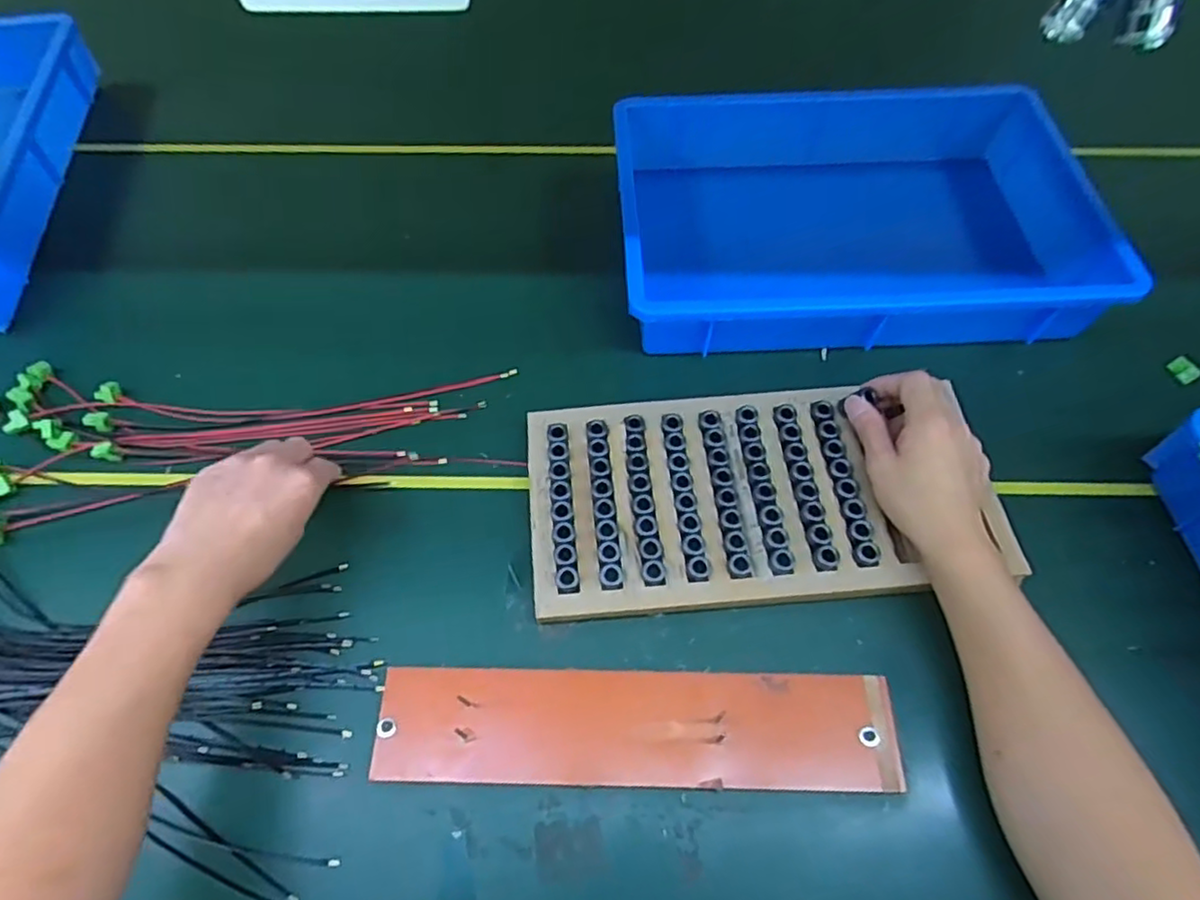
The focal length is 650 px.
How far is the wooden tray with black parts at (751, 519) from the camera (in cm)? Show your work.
Edge pixels: (532, 604), (922, 569)
True size ~ 30.1 cm
Size in pixels = sqrt((922 - 532)**2 + (604 - 569)**2) = 392 px
Depth = focal length * true size / size in pixels = 650 * 30.1 / 392 = 49.9 cm
